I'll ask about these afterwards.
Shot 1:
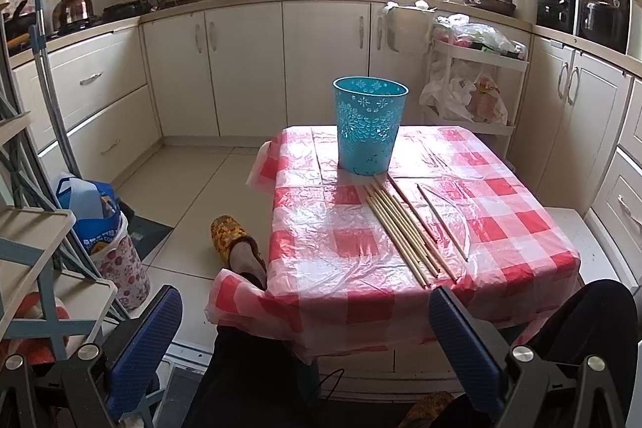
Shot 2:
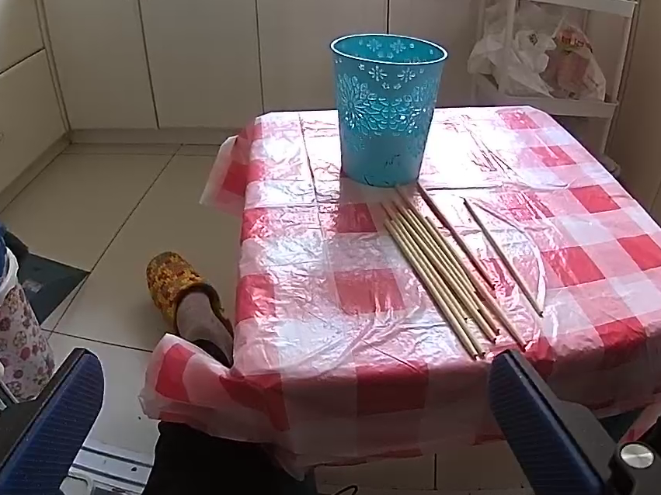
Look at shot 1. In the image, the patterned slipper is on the right.
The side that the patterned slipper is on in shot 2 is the left.
